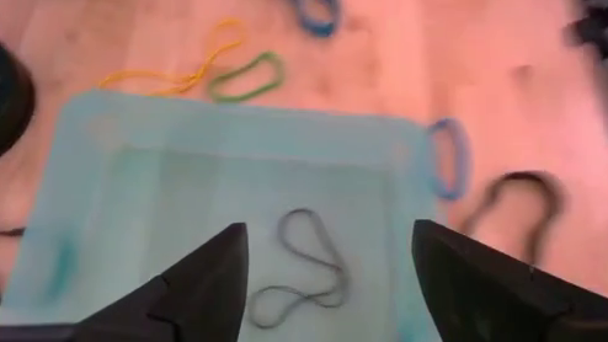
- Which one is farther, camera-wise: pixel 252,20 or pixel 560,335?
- Pixel 252,20
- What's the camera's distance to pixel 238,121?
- 11.4 inches
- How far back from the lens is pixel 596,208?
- 14.0 inches
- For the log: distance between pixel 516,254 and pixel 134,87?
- 13.8 inches
